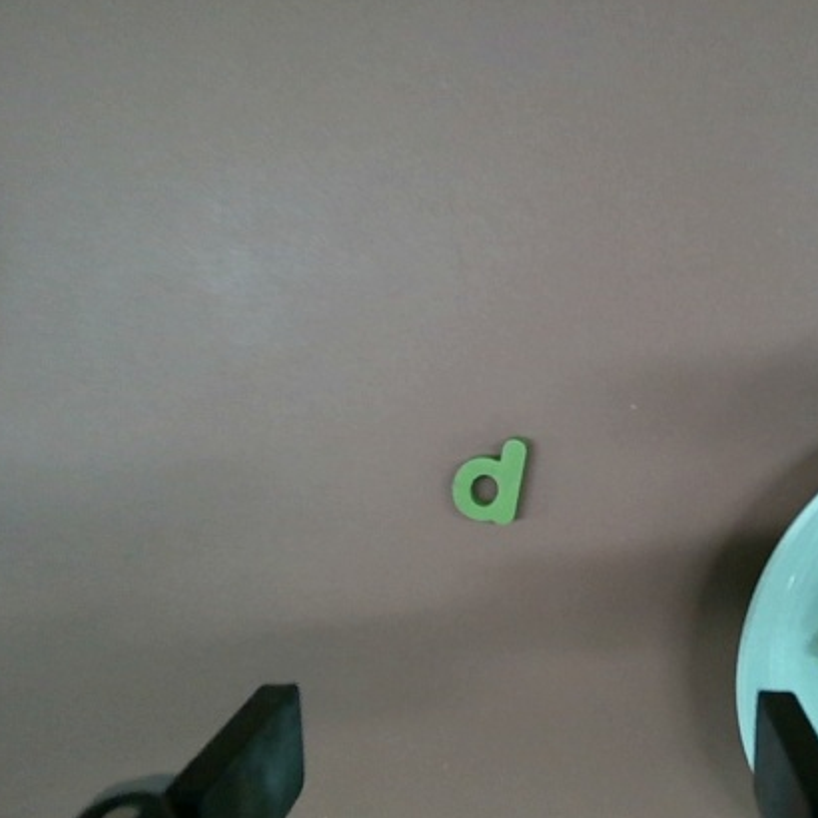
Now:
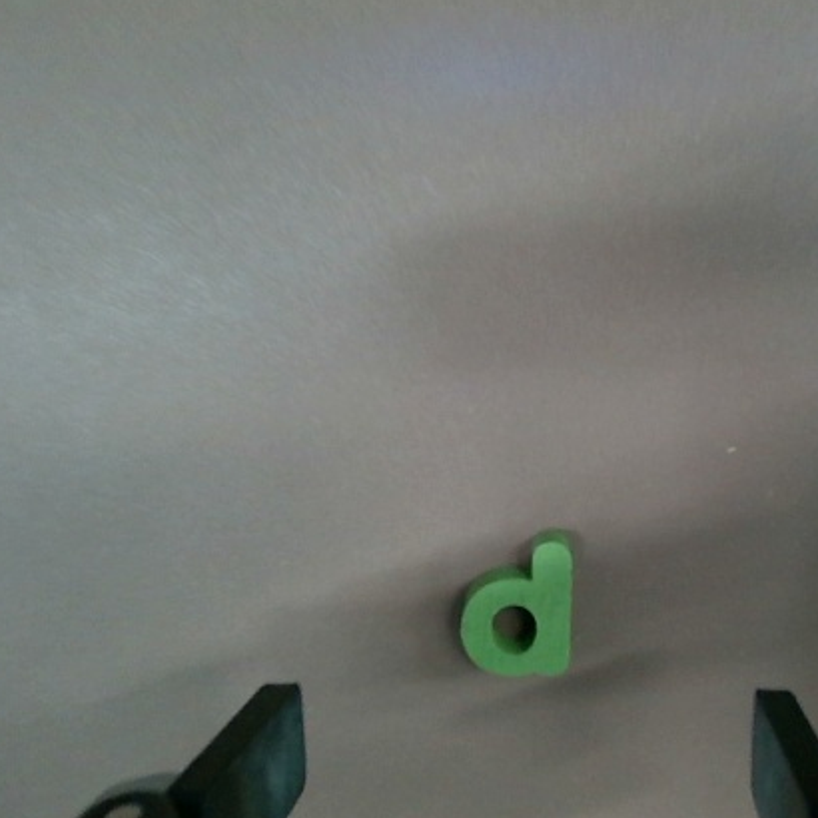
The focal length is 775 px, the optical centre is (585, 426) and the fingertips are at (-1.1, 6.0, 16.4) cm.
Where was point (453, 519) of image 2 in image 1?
[460, 417]
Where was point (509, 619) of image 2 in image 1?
[482, 483]
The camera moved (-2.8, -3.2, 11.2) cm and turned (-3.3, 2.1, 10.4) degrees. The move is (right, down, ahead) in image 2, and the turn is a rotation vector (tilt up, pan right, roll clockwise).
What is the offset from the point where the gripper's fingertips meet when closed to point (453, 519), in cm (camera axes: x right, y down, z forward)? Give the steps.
Match in image 1: (460, 417)
Lens distortion: small
Corrected for the turn = (460, 417) rotated by (3.3, -2.1, -10.4) degrees = (427, 398)
Shift in y = 398 - 519 = -121 px
Pixels from centre = 398 - 426 = -28 px
Depth = (focal length * move down - pixels from centre * move ahead) / shift = (775 * (-3.2) - (-28) * 11.2) / (-121) = (-2480 - (-313.6)) / (-121) = -2166.4 / (-121) = 17.9 cm
Right of the camera = (x - centre x) * depth / focal length = (453 - 585) * 17.9 / 775 = -3.0 cm
Down from the camera = (y - centre y) * depth / focal length = (519 - 426) * 17.9 / 775 = 2.1 cm
From the fingertips = (right, down, depth) - fingertips = (-3.0, 2.1, 17.9) - (-1.1, 6.0, 16.4) = (-1.9, -3.9, 1.5) cm
Is that point where the fingertips would close? no
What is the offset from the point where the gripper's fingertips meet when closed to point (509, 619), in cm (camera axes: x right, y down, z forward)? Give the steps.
Match in image 1: (482, 483)
Lens distortion: small
Corrected for the turn = (482, 483) rotated by (3.3, -2.1, -10.4) degrees = (461, 459)
Shift in y = 459 - 619 = -160 px
Pixels from centre = 459 - 426 = 33 px
Depth = (focal length * move down - pixels from centre * move ahead) / shift = (775 * (-3.2) - 33 * 11.2) / (-160) = (-2480 - 369.6) / (-160) = -2849.6 / (-160) = 17.8 cm
Right of the camera = (x - centre x) * depth / focal length = (509 - 585) * 17.8 / 775 = -1.7 cm
Down from the camera = (y - centre y) * depth / focal length = (619 - 426) * 17.8 / 775 = 4.4 cm
From the fingertips = (right, down, depth) - fingertips = (-1.7, 4.4, 17.8) - (-1.1, 6.0, 16.4) = (-0.6, -1.6, 1.4) cm
Is that point where the fingertips would close? no
